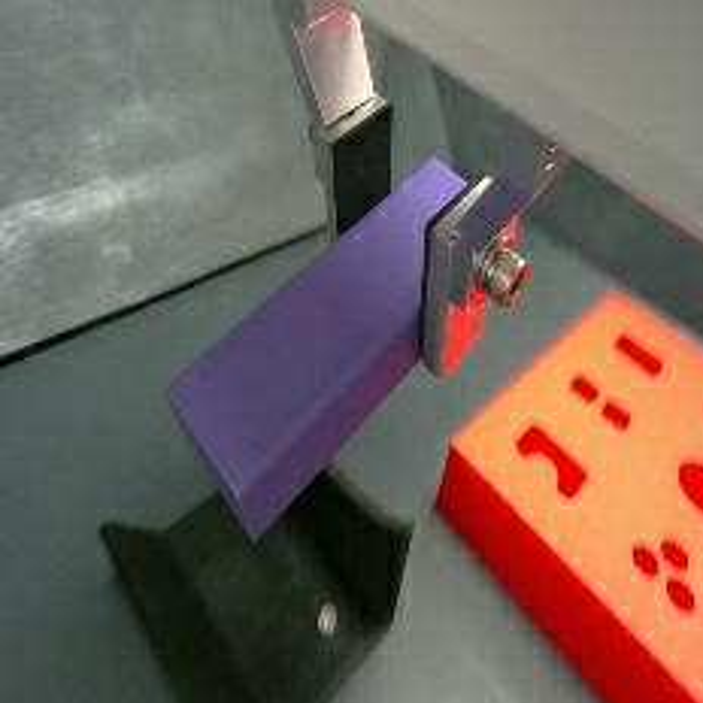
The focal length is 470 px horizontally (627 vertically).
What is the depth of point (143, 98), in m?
0.413
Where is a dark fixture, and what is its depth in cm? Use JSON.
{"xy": [262, 595], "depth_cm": 26.5}
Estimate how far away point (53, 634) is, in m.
0.245
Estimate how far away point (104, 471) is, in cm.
30.4
